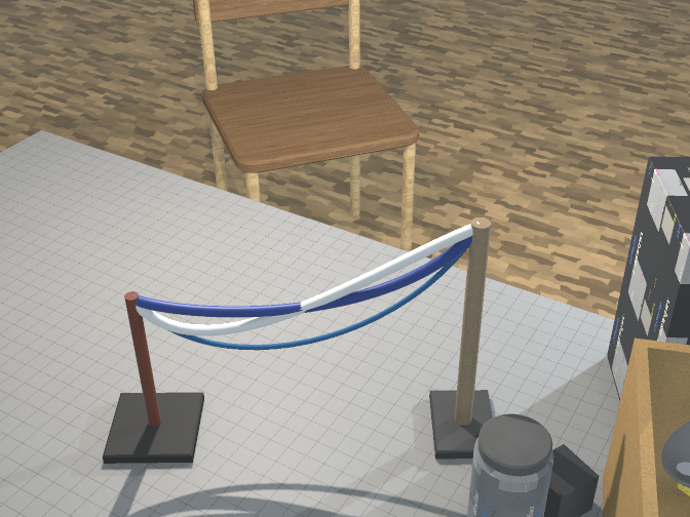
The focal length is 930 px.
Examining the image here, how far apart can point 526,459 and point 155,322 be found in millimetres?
437

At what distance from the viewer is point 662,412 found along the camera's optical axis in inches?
39.37

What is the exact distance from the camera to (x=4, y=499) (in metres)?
1.085

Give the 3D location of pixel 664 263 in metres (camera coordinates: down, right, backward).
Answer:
(0.005, 0.355, -1.015)

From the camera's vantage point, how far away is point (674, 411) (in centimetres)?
99.6

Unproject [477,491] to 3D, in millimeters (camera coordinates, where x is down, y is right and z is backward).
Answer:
(246, 140, -971)

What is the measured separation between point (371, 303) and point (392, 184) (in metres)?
1.506

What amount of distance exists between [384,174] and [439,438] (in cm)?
182.4

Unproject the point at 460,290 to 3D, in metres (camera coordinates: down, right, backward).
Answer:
(0.049, 0.174, -1.392)

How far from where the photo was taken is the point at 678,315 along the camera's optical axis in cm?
98.6

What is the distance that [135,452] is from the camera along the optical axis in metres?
1.119

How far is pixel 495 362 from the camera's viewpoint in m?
1.262

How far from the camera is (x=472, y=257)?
1000 millimetres

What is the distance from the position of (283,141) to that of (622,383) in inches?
44.91

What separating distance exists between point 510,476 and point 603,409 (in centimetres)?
30.5

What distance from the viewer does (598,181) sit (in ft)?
9.352

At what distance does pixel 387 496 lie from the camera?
107.7 cm
